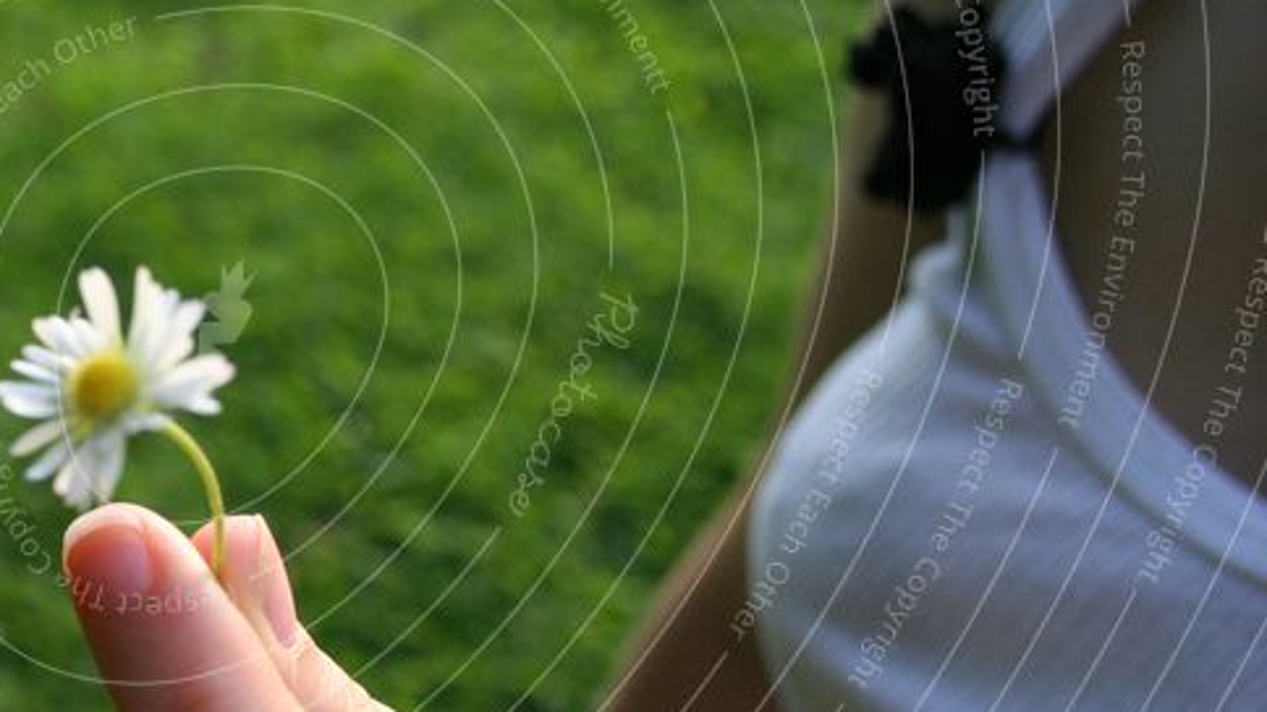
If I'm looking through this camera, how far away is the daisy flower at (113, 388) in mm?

307mm

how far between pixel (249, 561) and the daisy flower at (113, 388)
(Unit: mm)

24mm

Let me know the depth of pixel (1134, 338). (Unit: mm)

368mm

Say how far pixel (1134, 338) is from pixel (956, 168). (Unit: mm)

40mm

